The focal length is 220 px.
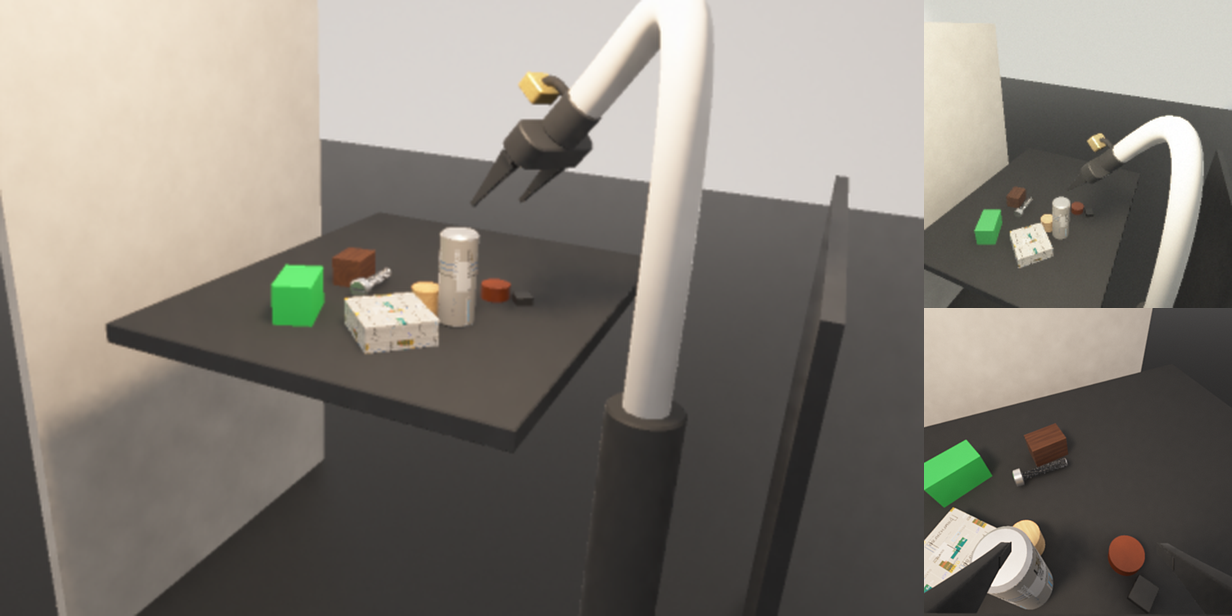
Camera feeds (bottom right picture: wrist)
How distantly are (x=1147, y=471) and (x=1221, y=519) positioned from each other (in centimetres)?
12.6

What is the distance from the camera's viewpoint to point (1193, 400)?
50.6 centimetres

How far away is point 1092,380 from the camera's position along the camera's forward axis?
2.444 ft

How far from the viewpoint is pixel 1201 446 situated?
1.368 ft

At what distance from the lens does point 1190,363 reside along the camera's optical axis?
1.869 m

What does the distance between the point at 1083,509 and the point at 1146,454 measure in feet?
0.537

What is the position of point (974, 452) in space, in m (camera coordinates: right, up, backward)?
(-0.175, 0.017, -0.358)

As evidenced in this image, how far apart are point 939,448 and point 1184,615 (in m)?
0.512

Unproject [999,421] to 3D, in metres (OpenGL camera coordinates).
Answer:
(-0.181, 0.093, -0.493)

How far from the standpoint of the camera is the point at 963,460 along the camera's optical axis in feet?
1.139

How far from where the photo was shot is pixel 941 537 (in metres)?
0.288

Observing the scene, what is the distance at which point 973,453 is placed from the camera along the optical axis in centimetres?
35.6

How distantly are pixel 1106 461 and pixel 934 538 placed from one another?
293 millimetres

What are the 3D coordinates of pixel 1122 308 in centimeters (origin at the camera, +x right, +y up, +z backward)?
(12.4, 42.9, -60.8)

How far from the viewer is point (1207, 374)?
1.751m

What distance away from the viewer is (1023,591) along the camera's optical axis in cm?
18.8

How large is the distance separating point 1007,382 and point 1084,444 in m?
0.370
